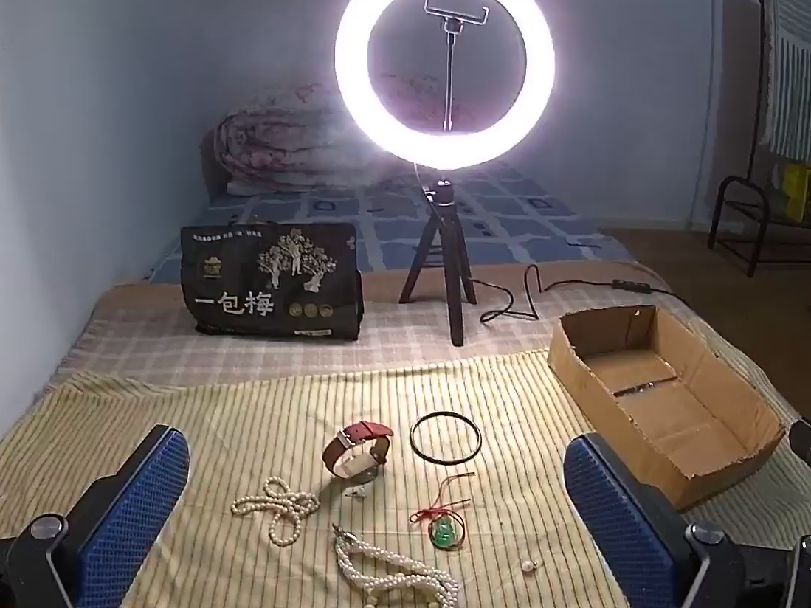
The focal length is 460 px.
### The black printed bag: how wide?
It measures about 144 mm.

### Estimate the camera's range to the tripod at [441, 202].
Roughly 551 mm.

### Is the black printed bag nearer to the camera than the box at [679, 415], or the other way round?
The box sits closer.

